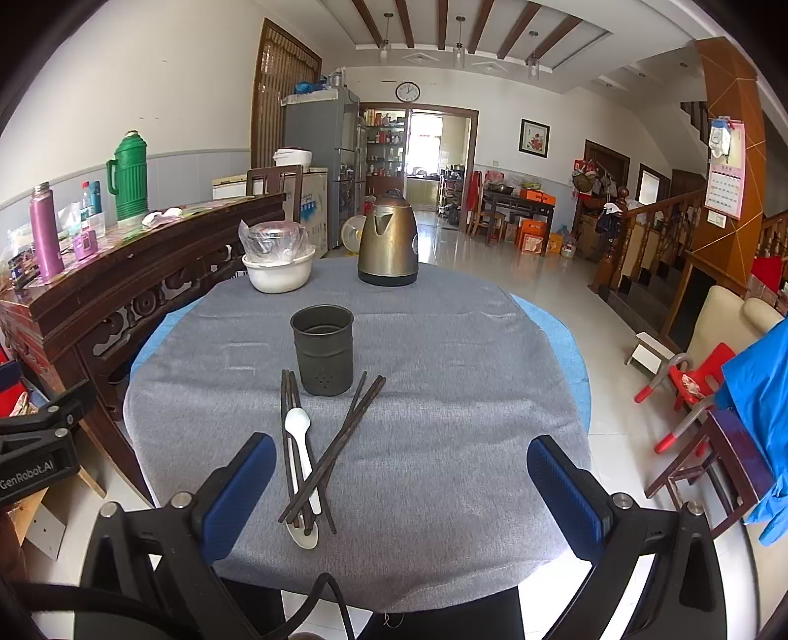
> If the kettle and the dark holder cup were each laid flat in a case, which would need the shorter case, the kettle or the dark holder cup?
the dark holder cup
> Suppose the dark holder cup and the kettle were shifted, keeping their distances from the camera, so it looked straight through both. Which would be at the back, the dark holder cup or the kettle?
the kettle
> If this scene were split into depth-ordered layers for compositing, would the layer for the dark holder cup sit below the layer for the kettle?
no
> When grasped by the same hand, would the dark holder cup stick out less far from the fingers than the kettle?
yes
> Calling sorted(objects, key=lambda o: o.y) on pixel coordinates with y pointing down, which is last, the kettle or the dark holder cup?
the dark holder cup
